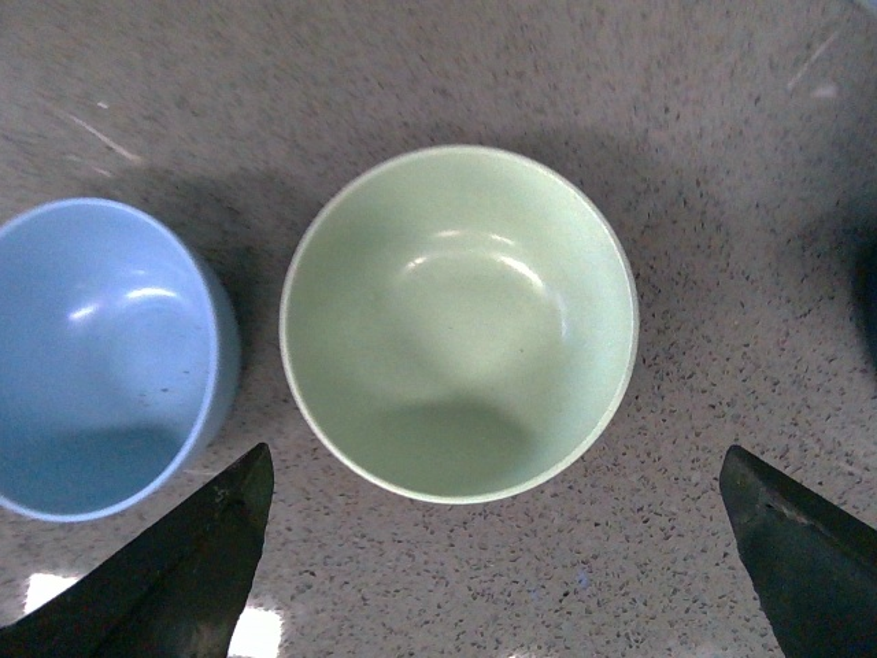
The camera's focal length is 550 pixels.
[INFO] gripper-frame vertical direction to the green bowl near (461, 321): down
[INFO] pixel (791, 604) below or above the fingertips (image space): below
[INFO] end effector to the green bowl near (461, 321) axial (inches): 5.8
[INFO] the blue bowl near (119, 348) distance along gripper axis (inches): 6.1
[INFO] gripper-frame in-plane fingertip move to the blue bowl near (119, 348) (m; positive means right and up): (-0.169, -0.073)
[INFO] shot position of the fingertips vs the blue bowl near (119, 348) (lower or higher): lower
